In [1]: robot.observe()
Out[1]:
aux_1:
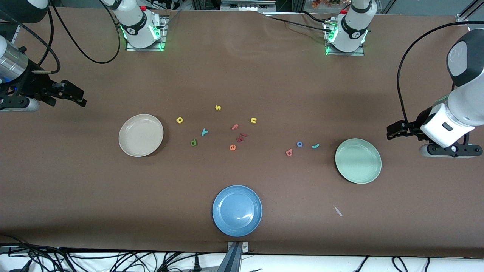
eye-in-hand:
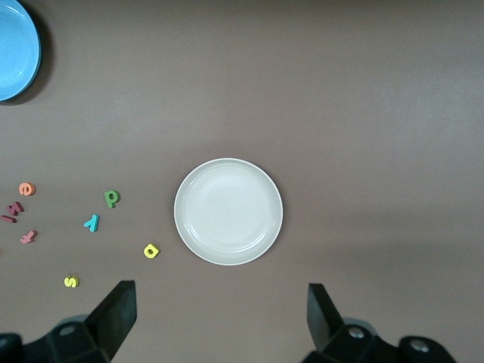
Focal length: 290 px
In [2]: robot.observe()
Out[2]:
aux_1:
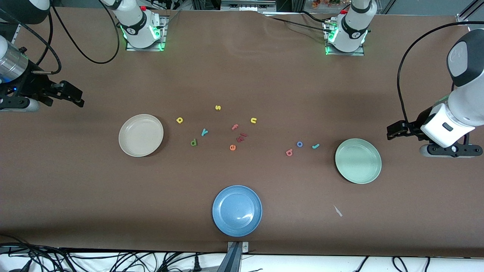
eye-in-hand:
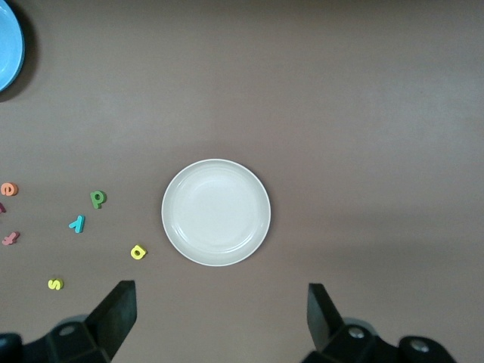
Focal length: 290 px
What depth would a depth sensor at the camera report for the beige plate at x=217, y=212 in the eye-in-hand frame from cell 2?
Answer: around 550mm
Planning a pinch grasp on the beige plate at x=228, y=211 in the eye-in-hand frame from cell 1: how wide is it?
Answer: around 199mm
